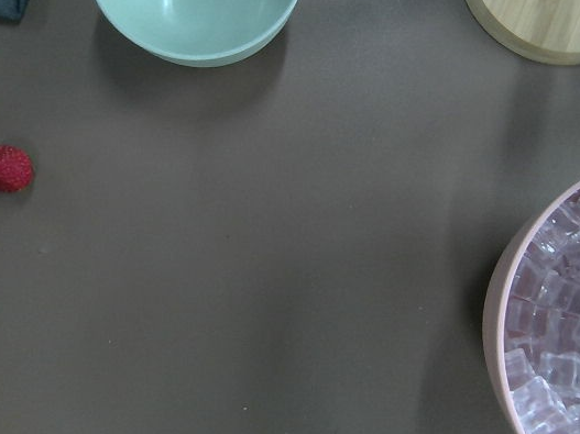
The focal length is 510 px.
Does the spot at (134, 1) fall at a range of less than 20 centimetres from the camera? No.
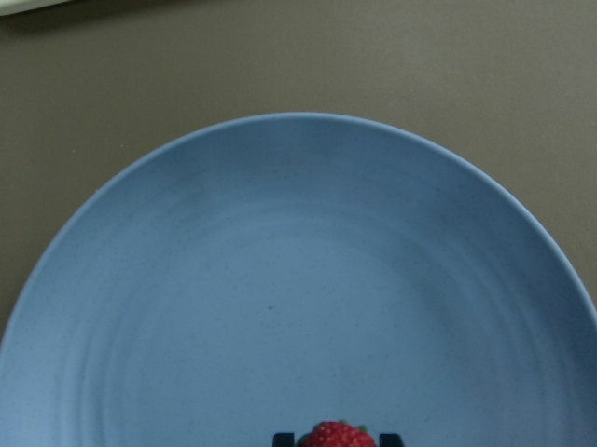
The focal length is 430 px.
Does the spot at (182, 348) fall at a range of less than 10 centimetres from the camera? No.
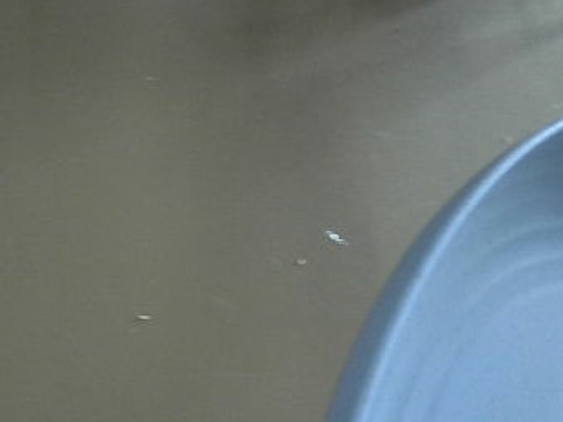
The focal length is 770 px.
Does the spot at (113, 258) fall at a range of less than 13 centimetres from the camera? No.
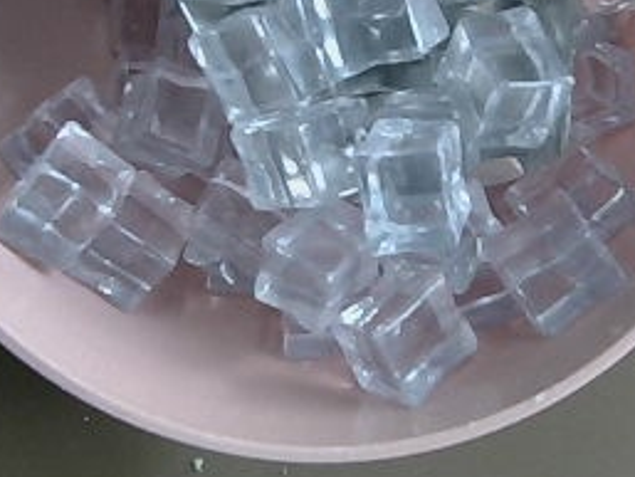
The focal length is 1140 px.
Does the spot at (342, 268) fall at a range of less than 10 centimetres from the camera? No.
